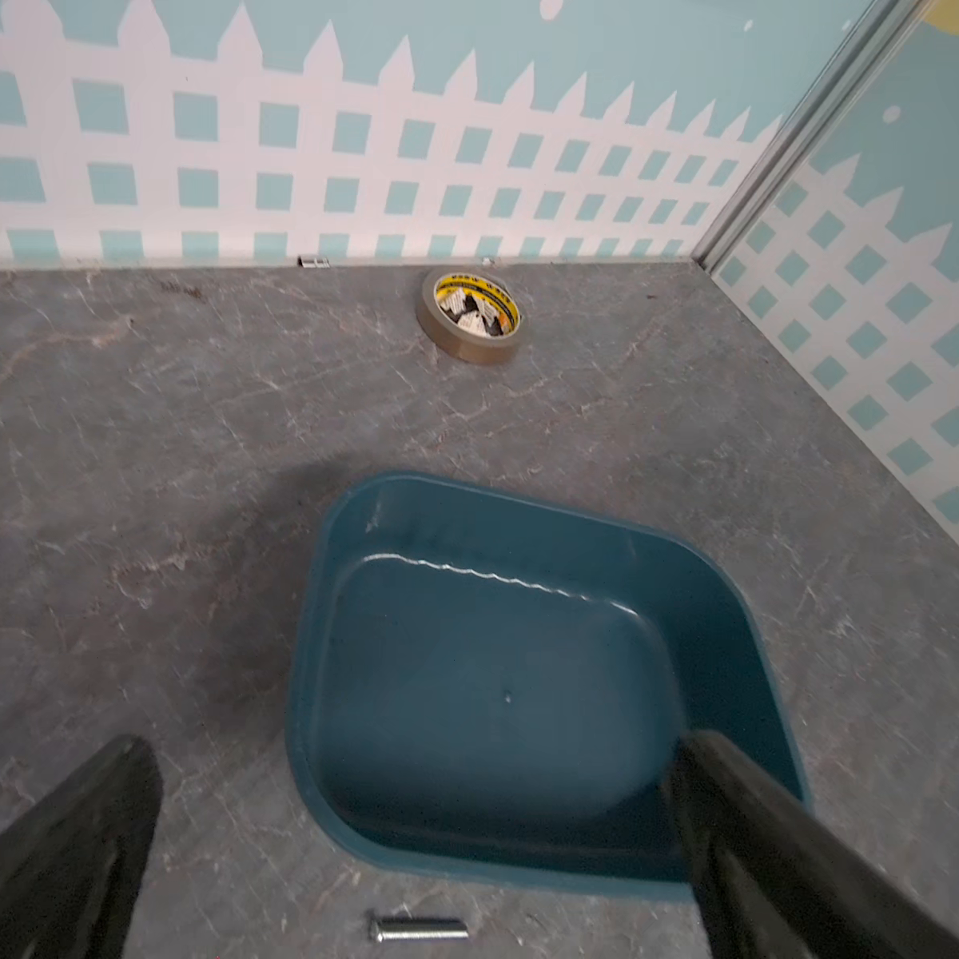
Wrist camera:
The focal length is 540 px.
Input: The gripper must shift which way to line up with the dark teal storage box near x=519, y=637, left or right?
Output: Should be right.
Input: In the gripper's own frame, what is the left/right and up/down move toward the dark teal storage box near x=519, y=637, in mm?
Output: Shift 68 millimeters to the right and 140 millimeters down.
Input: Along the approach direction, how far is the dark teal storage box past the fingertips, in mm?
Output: It's 177 millimeters.
